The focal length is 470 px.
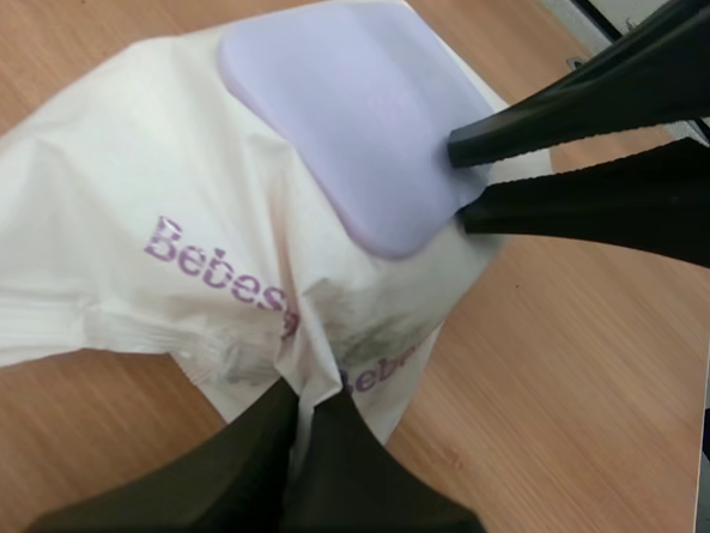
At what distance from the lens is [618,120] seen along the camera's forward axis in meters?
0.10

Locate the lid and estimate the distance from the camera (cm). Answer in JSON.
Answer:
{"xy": [356, 117], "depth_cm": 12.7}

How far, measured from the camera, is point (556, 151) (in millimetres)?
388

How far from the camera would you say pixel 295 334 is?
0.371ft

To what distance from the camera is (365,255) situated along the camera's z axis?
0.12 meters

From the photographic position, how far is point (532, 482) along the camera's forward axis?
0.641 feet

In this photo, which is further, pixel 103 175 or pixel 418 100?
pixel 418 100

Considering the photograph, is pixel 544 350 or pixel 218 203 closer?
pixel 218 203

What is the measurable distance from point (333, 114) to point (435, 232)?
0.04 m

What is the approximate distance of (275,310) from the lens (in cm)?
11.3

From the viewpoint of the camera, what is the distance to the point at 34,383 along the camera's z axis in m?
0.13

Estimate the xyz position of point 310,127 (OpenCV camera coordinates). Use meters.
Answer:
(-0.011, -0.036, 0.120)

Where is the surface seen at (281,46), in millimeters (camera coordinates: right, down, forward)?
(-20, -60, 126)

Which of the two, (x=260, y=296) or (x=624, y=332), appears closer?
(x=260, y=296)

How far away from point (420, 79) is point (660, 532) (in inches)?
9.19

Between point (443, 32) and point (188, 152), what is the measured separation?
1.165 feet

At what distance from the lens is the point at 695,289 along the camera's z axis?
0.38 metres

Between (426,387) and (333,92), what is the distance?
0.409ft
